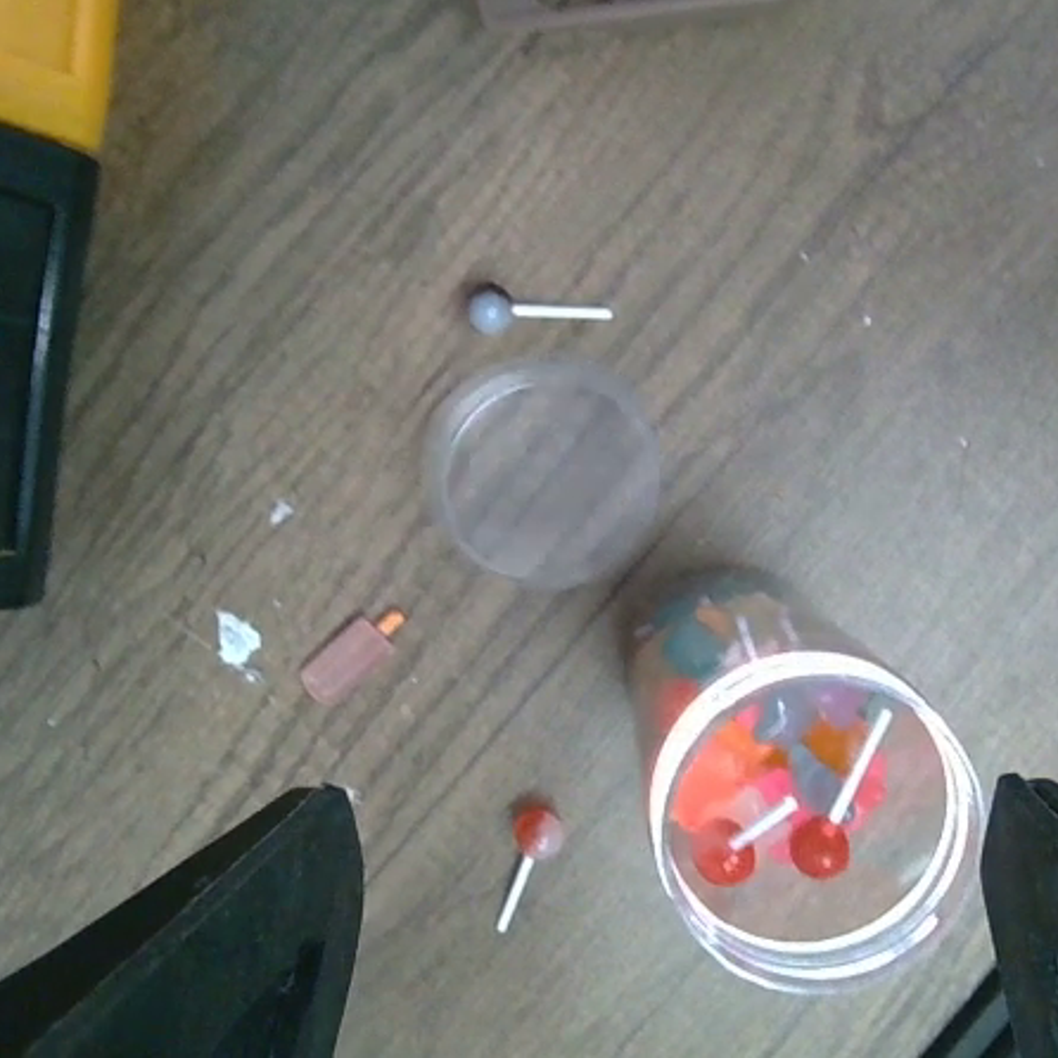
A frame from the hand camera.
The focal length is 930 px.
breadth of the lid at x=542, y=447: 2.7 in
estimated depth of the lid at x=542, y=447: 11.1 in
